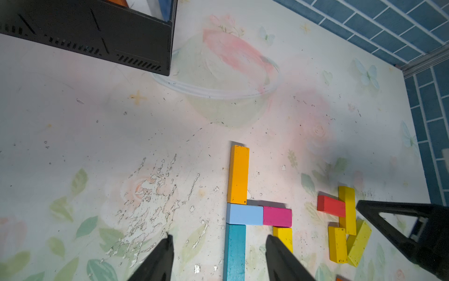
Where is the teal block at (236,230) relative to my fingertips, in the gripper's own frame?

The fingertips will meet the teal block at (236,230) after a gripper-frame move of 2.3 cm right, 12.9 cm down and 9.9 cm forward.

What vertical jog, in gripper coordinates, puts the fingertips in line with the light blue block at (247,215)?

The up/down offset of the light blue block at (247,215) from the tool axis, in the gripper's frame, is 11.6 cm down.

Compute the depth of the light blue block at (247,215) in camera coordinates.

The camera is 25.0 cm from the light blue block at (247,215).

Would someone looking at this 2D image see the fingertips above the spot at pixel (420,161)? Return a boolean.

False.

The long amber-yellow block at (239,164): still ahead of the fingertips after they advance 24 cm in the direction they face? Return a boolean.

false

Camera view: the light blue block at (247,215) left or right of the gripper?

My answer: right.

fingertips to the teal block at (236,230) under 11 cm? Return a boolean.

false

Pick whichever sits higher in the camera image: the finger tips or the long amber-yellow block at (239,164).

In the camera image, the long amber-yellow block at (239,164) appears higher than the finger tips.

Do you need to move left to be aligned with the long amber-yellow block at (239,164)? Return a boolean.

false

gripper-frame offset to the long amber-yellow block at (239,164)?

The hand-frame displacement from the fingertips to the long amber-yellow block at (239,164) is 3.1 cm right, 5.5 cm down and 15.8 cm forward.

